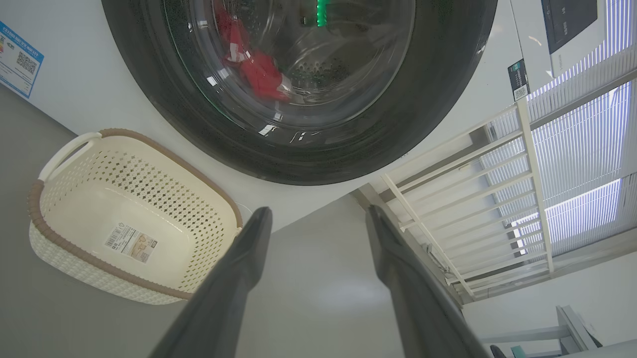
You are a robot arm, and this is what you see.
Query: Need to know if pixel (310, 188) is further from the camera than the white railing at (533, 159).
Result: no
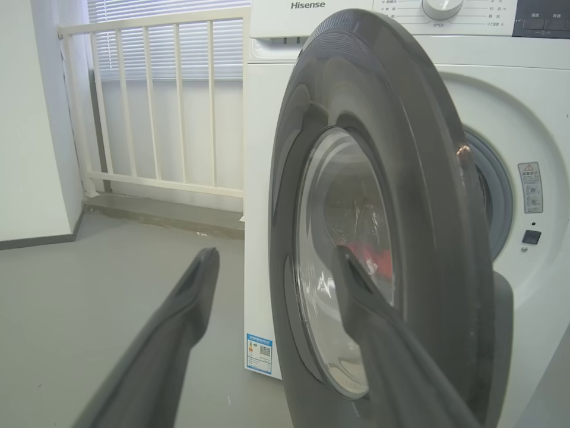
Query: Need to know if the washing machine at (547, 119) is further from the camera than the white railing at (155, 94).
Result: no
